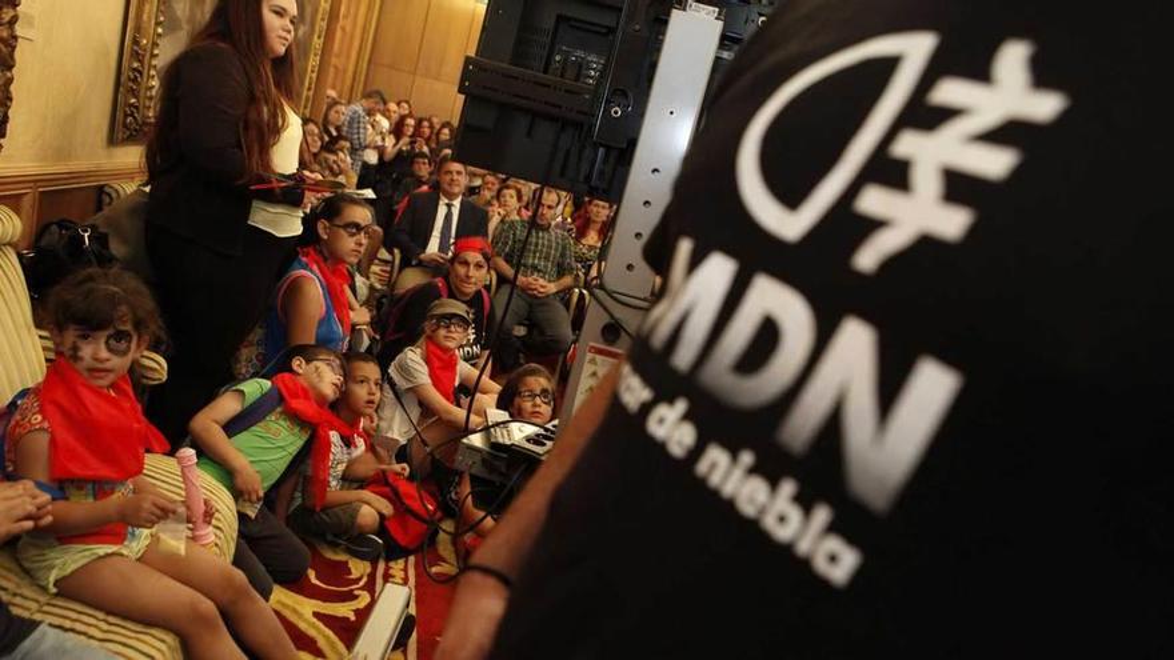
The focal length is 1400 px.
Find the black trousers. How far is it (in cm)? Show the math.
Position in the image: (206, 314)
Edge pixels: (166, 434), (246, 228)
Span in pixels = √((246 − 166)² + (434 − 228)²) = 221 px
Real span ≈ 60.4 cm
Depth = focal length × real span / span in pixels = 1400 × 60.4 / 221 = 382.6 cm
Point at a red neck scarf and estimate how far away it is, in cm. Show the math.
Position in the image: (95, 438)
Edge pixels: (64, 356), (119, 543)
Span in pixels = √((119 − 64)² + (543 − 356)²) = 195 px
Real span ≈ 39.6 cm
Depth = focal length × real span / span in pixels = 1400 × 39.6 / 195 = 284.3 cm
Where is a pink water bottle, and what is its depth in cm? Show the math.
Position in the image: (194, 495)
Edge pixels: (184, 447), (204, 544)
Span in pixels = √((204 − 184)² + (544 − 447)²) = 99 px
Real span ≈ 22.0 cm
Depth = focal length × real span / span in pixels = 1400 × 22.0 / 99 = 311.1 cm
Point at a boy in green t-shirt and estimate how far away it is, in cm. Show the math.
Position in the image: (268, 458)
Edge pixels: (250, 580), (290, 348)
Span in pixels = √((290 − 250)² + (580 − 348)²) = 235 px
Real span ≈ 61.2 cm
Depth = focal length × real span / span in pixels = 1400 × 61.2 / 235 = 364.6 cm
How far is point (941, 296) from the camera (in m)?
1.52
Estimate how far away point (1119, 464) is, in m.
1.48
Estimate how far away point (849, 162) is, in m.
1.57
